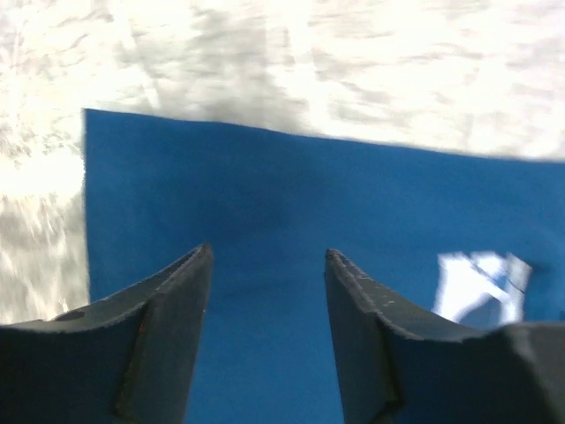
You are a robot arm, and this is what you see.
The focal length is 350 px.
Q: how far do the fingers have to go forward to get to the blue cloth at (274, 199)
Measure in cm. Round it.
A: 6 cm.
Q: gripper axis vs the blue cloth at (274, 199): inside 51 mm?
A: Yep.
